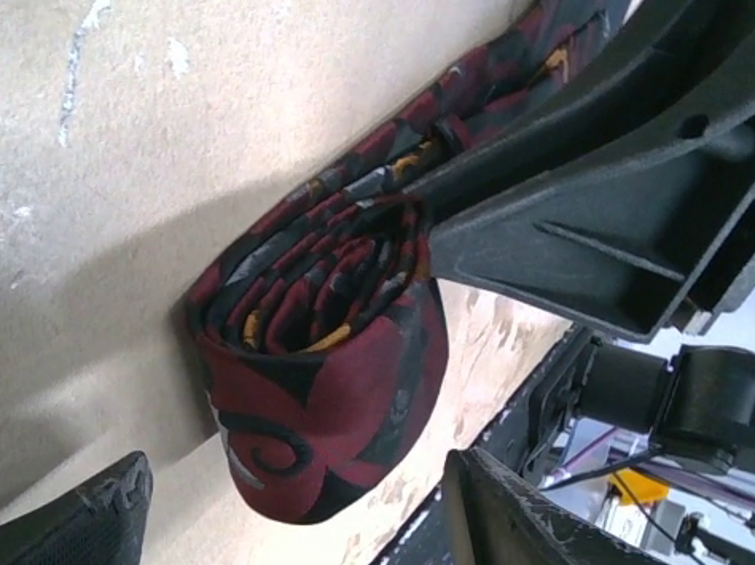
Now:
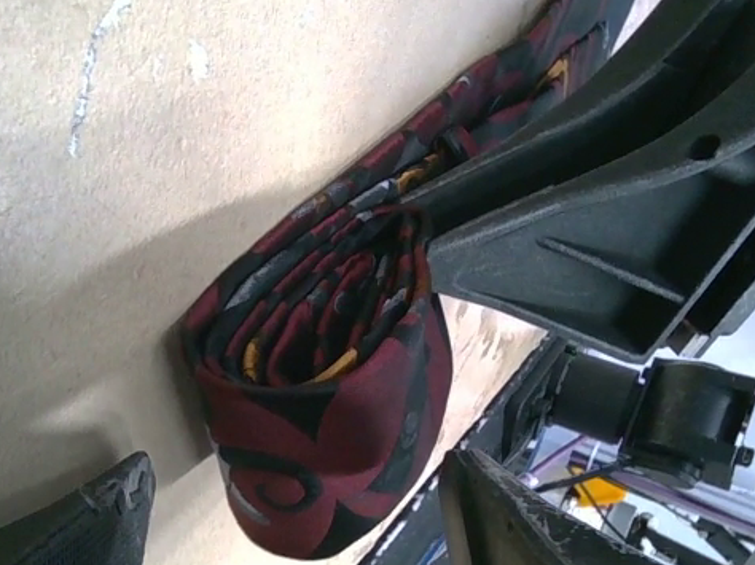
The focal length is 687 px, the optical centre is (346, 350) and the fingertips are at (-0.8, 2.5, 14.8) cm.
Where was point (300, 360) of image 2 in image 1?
[297, 331]
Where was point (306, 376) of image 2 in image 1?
[301, 345]
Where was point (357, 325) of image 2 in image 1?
[355, 304]
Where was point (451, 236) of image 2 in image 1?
[451, 222]
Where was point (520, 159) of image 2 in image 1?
[517, 147]
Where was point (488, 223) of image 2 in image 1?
[485, 209]
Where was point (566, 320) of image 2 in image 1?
[568, 302]
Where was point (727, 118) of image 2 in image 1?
[715, 97]
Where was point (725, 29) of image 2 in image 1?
[713, 12]
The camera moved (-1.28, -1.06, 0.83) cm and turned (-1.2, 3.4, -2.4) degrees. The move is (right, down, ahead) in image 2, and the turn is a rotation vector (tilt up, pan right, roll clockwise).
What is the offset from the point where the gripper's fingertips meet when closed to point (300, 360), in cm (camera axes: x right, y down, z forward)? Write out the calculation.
Same point in image 1: (297, 331)
Lens distortion: small
With the camera's turn undone = (297, 331) rotated by (1.2, -3.4, 2.4) degrees = (257, 314)
Shift in y = 314 - 360 = -46 px
Pixels from centre = 314 - 350 = -36 px
Depth = (focal length * move down - pixels from centre * move ahead) / shift = (687 * (-1.06) - (-36) * 0.83) / (-46) = (-728.22 - (-29.88)) / (-46) = -698.34 / (-46) = 15.2 cm
Right of the camera = (x - centre x) * depth / focal length = (300 - 346) * 15.2 / 687 = -1.0 cm
Down from the camera = (y - centre y) * depth / focal length = (360 - 350) * 15.2 / 687 = 0.2 cm
From the fingertips = (right, down, depth) - fingertips = (-1.0, 0.2, 15.2) - (-0.8, 2.5, 14.8) = (-0.2, -2.3, 0.4) cm
Between the fingers? no
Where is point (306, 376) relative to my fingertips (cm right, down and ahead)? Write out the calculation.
Same point in image 1: (301, 345)
Lens distortion: small
With the camera's turn undone = (301, 345) rotated by (1.2, -3.4, 2.4) degrees = (260, 328)
Shift in y = 328 - 376 = -48 px
Pixels from centre = 328 - 350 = -22 px
Depth = (focal length * move down - pixels from centre * move ahead) / shift = (687 * (-1.06) - (-22) * 0.83) / (-48) = (-728.22 - (-18.26)) / (-48) = -709.96 / (-48) = 14.8 cm
Right of the camera = (x - centre x) * depth / focal length = (306 - 346) * 14.8 / 687 = -0.9 cm
Down from the camera = (y - centre y) * depth / focal length = (376 - 350) * 14.8 / 687 = 0.6 cm
From the fingertips = (right, down, depth) - fingertips = (-0.9, 0.6, 14.8) - (-0.8, 2.5, 14.8) = (-0.1, -1.9, 0.0) cm
Between the fingers? maybe
